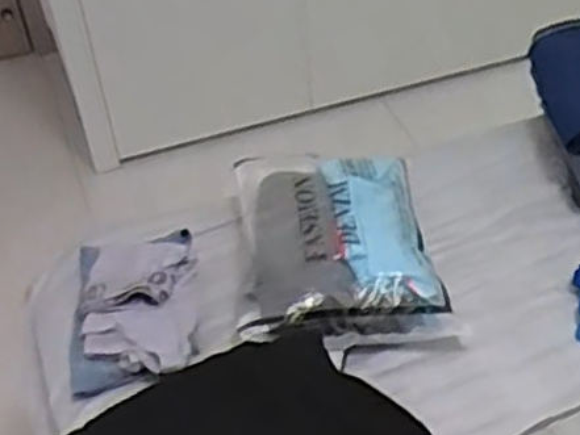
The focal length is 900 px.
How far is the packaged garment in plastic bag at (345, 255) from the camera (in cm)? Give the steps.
Edges: (237, 324), (458, 324)
True size ≈ 26.7 cm
Size in the image = 458 - 237 = 221 px
Depth = focal length * true size / size in the image = 900 * 26.7 / 221 = 108.7 cm
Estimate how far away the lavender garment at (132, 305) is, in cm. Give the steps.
Edges: (139, 242), (139, 373)
True size ≈ 15.1 cm
Size in the image = 373 - 242 = 131 px
Depth = focal length * true size / size in the image = 900 * 15.1 / 131 = 103.7 cm
